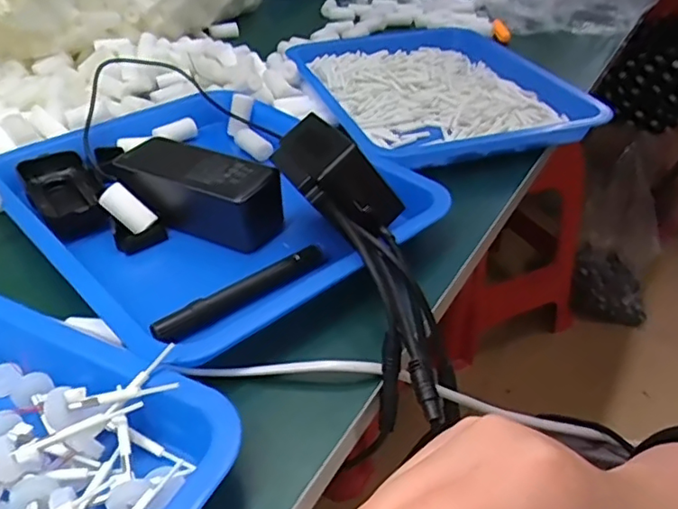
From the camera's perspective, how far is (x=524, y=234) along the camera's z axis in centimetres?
152.7

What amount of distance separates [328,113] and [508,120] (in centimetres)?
18.1

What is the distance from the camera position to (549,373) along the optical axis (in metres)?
1.35

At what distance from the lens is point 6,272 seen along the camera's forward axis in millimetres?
473

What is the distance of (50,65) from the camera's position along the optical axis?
674 mm

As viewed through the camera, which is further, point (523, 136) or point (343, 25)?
point (343, 25)

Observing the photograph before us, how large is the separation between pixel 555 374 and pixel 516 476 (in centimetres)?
130.9

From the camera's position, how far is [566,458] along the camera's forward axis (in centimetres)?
15.3

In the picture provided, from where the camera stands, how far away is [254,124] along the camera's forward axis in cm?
57.1

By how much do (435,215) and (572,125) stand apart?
0.728 feet

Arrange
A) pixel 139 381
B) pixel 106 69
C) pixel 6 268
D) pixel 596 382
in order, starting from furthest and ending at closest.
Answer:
pixel 596 382 → pixel 106 69 → pixel 6 268 → pixel 139 381

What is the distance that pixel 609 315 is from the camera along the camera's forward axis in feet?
4.84

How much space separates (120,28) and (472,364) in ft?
3.23

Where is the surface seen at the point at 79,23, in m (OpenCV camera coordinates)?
(-0.303, -0.269, 0.686)

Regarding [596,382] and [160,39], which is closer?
[160,39]

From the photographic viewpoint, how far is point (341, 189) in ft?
1.30

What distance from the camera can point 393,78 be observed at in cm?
67.3

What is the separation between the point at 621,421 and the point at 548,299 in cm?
32.2

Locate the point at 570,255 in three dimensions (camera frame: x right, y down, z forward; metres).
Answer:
(0.556, 0.003, 1.412)

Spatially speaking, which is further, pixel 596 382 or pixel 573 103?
pixel 596 382

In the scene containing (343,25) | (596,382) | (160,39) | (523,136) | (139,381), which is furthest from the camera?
(596,382)

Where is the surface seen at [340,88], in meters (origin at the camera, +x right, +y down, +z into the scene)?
(0.002, -0.186, 0.660)

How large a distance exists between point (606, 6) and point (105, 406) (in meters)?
0.88
